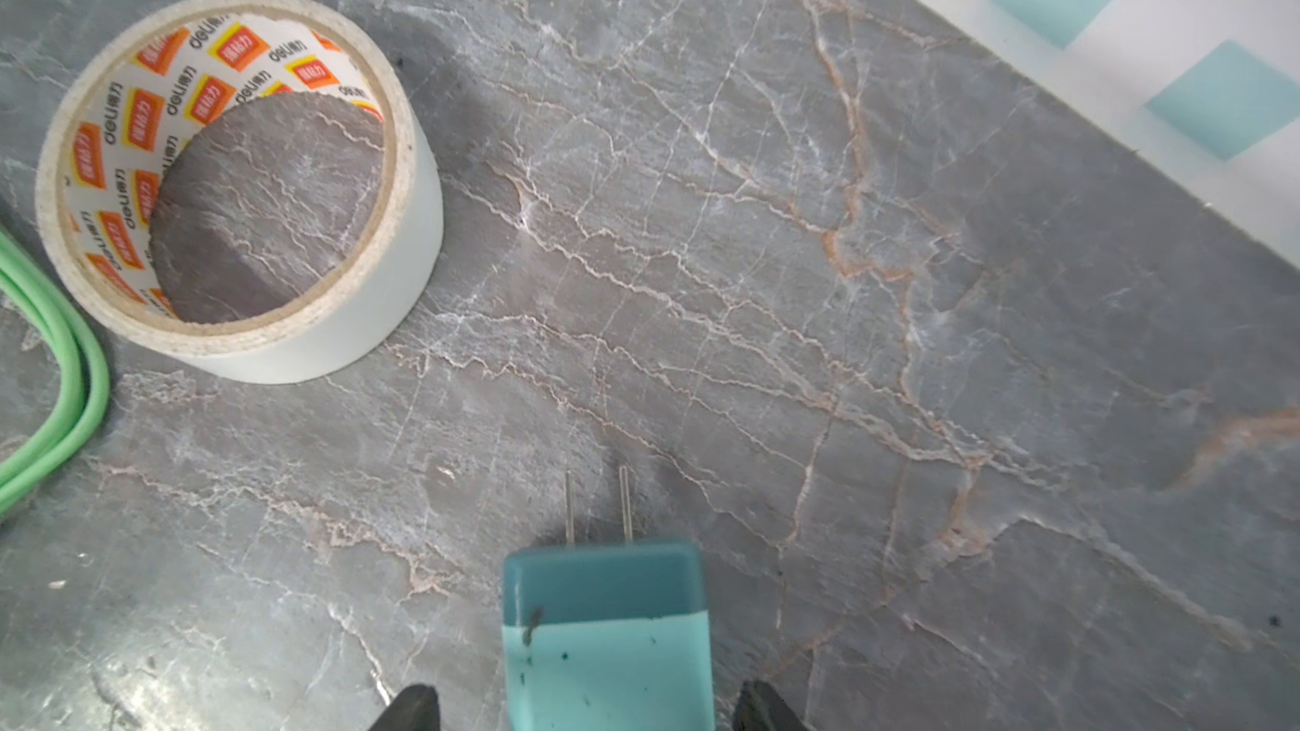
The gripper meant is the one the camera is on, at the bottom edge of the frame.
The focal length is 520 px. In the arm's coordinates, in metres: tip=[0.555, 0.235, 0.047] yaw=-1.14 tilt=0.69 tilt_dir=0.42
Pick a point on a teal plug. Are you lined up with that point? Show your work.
Teal plug: pixel (608, 690)
Spot straight below the gripper: (591, 715)
Gap right in the picture ≈ 0.003 m
Gap up in the picture ≈ 0.004 m
Picture right, in the arm's axes = (cos(yaw), sin(yaw)) = (cos(-1.14), sin(-1.14)) = (0.418, -0.909)
Picture up, in the arm's axes = (-sin(yaw), cos(yaw)) = (0.909, 0.418)
Move = gap right × picture right + gap up × picture up = 0.003 × (0.418, -0.909) + 0.004 × (0.909, 0.418) = (0.005, -0.001) m
Target = tip + move = (0.555, 0.235) + (0.005, -0.001) = (0.560, 0.234) m
Length of the move = √(0.005² + (-0.001)²) = 0.005 m
Lined up (within 0.02 m)? 0.005 < 0.02, so yes
